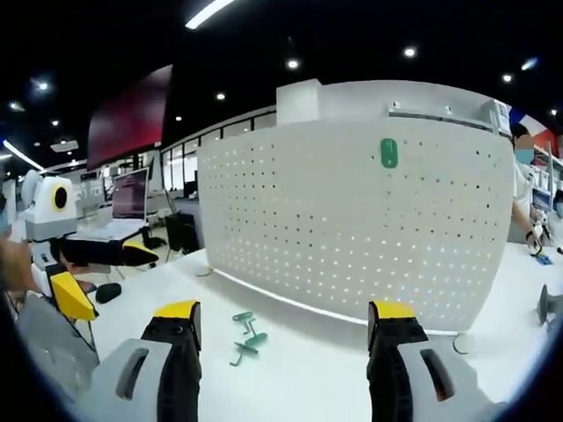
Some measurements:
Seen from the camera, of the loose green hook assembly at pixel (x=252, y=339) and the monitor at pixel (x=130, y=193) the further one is the monitor.
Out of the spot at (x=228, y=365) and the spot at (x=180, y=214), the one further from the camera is the spot at (x=180, y=214).
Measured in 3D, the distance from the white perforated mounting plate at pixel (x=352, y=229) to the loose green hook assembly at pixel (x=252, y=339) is 259 mm.
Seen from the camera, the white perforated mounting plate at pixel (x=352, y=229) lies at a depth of 286 mm.
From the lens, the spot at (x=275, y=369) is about 216 mm away.
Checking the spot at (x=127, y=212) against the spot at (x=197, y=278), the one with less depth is the spot at (x=197, y=278).
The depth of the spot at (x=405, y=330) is 65 mm.
